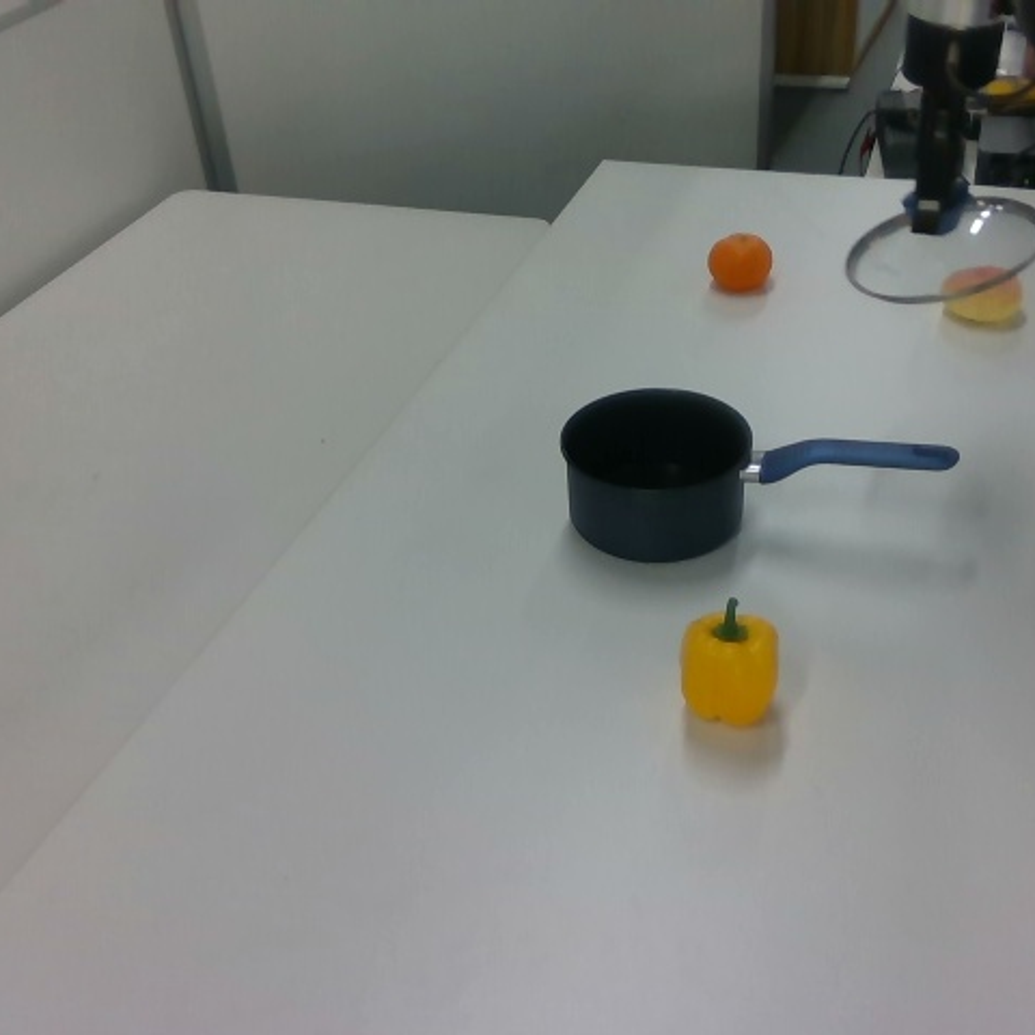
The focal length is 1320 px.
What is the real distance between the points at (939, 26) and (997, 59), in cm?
5.2
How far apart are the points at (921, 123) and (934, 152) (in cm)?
4.6
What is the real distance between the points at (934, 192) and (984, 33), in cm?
12.4
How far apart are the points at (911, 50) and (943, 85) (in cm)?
3.8
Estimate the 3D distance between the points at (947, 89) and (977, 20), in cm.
5.8
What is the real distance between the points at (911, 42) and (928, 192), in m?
0.12
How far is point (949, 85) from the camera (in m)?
1.03
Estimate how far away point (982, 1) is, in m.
0.98
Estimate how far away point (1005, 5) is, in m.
0.98
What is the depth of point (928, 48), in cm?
101.8
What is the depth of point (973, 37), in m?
1.00
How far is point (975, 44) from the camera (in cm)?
100.5
